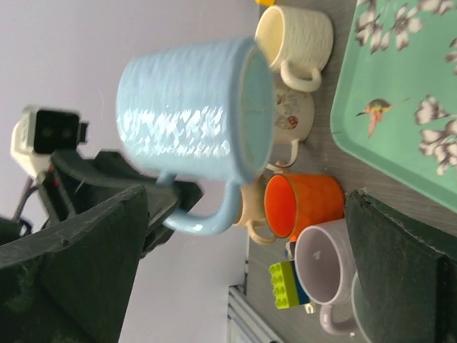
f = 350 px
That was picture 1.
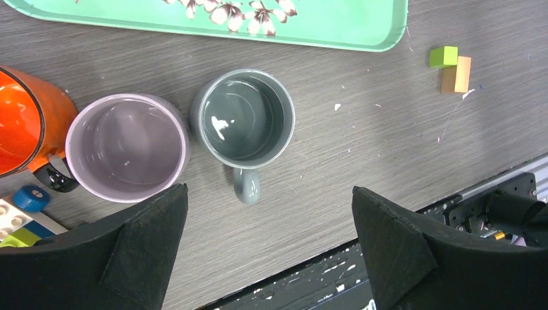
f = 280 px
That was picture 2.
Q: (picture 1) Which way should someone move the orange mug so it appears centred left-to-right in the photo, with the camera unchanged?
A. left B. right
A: A. left
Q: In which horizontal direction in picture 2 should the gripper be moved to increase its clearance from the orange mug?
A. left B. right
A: B. right
